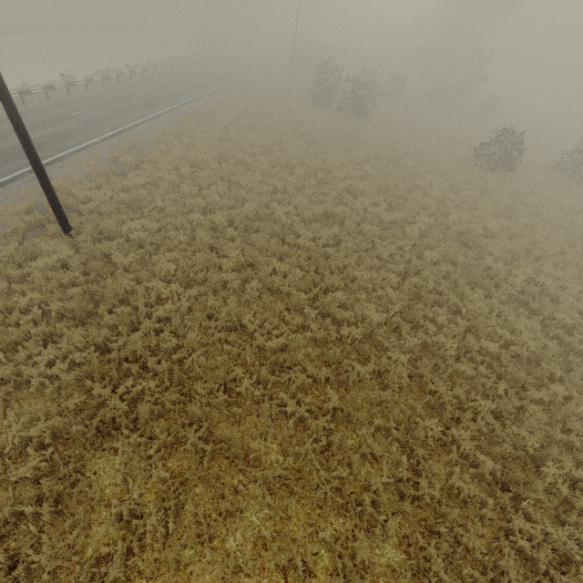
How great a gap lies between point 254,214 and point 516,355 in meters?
10.2

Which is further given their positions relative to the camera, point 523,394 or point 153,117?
point 153,117

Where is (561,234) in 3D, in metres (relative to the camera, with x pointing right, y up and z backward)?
(13.20, 2.78, -14.25)

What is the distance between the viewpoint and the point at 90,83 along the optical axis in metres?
25.7

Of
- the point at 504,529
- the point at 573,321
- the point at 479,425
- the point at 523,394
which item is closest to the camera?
the point at 504,529

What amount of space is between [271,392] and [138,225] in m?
8.47

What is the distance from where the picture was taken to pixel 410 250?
1228 centimetres

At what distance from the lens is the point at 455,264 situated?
11.1 meters

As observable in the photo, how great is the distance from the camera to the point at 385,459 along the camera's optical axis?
5887 mm

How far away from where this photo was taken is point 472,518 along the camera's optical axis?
561 centimetres

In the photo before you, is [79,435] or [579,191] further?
[579,191]

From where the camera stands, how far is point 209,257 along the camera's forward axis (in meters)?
9.77

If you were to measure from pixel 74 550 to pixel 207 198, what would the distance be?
11.6 m

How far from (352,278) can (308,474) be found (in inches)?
254

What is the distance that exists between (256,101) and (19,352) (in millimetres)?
28128

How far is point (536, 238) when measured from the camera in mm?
13375

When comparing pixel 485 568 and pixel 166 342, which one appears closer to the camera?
pixel 485 568

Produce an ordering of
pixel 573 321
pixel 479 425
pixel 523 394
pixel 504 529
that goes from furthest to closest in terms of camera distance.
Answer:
pixel 573 321 > pixel 523 394 > pixel 479 425 > pixel 504 529
